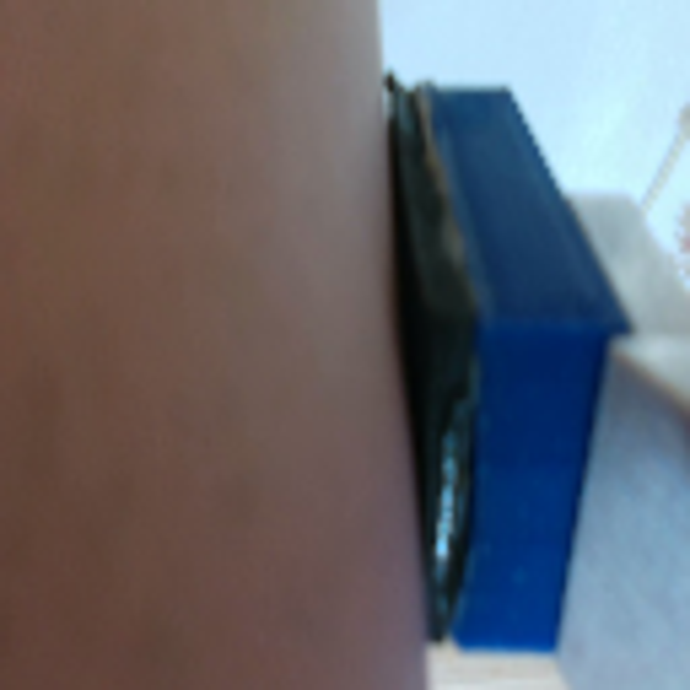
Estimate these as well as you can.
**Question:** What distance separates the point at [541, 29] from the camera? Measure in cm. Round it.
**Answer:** about 25 centimetres

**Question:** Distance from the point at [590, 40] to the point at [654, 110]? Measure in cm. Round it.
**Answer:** about 3 centimetres

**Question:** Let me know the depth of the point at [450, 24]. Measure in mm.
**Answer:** about 259 millimetres

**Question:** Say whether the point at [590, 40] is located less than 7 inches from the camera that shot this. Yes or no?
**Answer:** no

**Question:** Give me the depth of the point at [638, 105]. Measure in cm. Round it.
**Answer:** about 24 centimetres

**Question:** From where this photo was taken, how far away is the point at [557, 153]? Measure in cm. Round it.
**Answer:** about 26 centimetres

